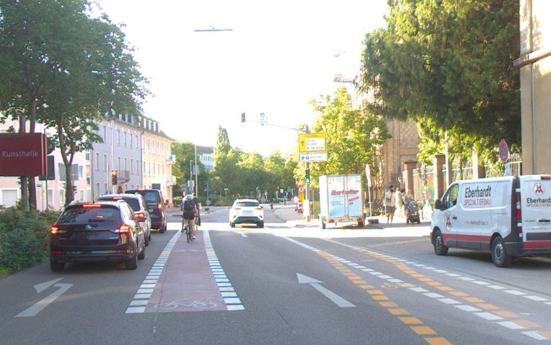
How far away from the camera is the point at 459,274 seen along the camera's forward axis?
1446cm

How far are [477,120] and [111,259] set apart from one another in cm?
1710

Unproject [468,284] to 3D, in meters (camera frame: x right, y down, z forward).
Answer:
(3.50, 1.93, 12.90)

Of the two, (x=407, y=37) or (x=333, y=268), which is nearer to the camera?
(x=333, y=268)

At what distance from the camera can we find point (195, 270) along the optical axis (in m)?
15.9

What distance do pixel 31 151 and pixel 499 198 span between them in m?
14.5

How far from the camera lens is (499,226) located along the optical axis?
51.8ft

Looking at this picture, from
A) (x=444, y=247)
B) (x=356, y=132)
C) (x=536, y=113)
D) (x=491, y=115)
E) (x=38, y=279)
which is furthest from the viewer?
(x=356, y=132)

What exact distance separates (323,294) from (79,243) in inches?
238

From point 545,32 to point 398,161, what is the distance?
23.8 meters

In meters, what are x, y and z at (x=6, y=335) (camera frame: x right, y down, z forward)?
(-3.07, 1.78, 8.48)

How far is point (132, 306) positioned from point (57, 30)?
41.3ft

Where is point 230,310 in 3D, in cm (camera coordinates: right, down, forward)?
(-63, 185, 1025)

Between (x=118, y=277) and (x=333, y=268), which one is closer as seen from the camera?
(x=118, y=277)

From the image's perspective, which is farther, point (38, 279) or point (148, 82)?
point (148, 82)

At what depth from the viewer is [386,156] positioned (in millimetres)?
46530

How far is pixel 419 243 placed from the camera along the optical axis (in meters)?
23.5

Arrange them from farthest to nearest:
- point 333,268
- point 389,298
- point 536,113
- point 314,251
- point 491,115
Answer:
1. point 491,115
2. point 536,113
3. point 314,251
4. point 333,268
5. point 389,298

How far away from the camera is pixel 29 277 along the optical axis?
14.8 m

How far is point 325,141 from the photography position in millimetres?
43398

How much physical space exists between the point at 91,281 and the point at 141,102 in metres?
18.8

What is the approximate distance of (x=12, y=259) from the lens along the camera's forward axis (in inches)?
614

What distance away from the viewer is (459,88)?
1024 inches
